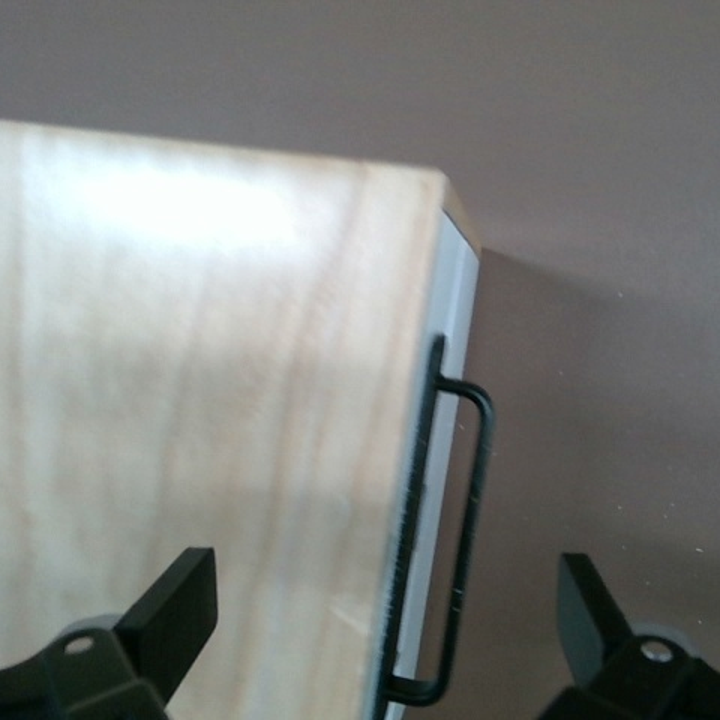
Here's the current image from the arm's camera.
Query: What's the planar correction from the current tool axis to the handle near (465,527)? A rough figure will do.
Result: 0.03 m right, then 0.03 m down
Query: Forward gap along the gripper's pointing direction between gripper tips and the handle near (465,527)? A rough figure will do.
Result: approx. 0.13 m
